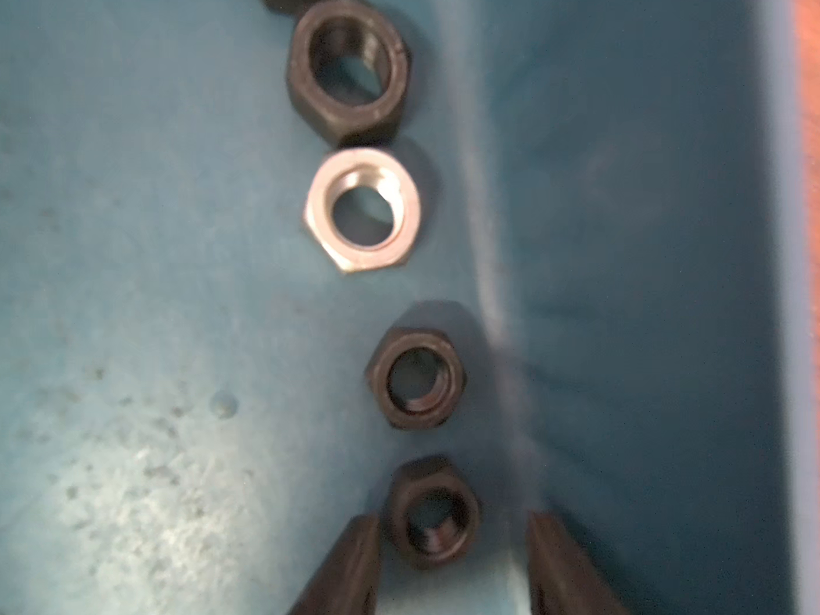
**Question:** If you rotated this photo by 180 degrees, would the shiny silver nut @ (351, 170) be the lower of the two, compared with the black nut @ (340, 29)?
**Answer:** no

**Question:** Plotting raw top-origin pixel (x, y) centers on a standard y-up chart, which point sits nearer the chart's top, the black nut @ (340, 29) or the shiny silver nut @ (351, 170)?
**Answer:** the shiny silver nut

